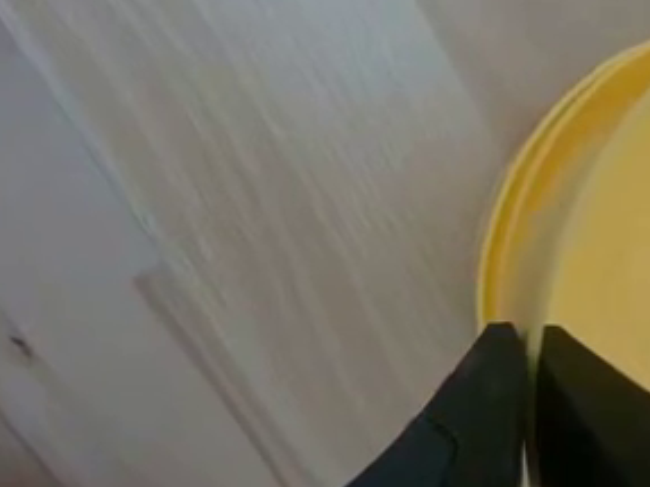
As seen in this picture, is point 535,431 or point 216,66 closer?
point 535,431

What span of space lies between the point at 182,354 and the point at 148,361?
0.57 inches

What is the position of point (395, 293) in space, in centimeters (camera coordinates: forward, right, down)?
(19.8, 1.9, 1.3)

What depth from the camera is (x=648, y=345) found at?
135mm

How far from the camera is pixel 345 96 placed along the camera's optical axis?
0.624 feet

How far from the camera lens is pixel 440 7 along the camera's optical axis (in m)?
0.189

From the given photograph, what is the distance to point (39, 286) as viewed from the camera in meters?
0.338

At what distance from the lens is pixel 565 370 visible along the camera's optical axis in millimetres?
85

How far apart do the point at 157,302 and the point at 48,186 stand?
6.6cm

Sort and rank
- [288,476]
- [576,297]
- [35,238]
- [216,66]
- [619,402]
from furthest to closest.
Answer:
[288,476] > [35,238] > [216,66] > [576,297] > [619,402]

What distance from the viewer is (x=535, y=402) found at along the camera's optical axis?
8.8 cm

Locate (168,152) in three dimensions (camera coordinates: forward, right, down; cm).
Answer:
(18.9, -3.7, -2.2)

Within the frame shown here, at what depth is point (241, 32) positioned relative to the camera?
18.7 cm

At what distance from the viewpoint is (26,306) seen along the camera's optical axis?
1.112 feet

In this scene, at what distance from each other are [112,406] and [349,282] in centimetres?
19.0

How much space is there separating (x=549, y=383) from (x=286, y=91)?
4.86 inches

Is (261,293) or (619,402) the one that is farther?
(261,293)

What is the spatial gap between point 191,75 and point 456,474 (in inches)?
5.72

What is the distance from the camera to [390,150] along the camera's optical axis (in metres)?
0.193

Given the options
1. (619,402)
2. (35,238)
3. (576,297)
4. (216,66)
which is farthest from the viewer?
(35,238)

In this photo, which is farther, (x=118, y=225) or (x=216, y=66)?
(x=118, y=225)

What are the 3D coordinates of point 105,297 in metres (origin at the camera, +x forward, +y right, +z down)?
(0.341, -0.093, 0.023)

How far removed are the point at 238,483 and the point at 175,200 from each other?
0.673ft
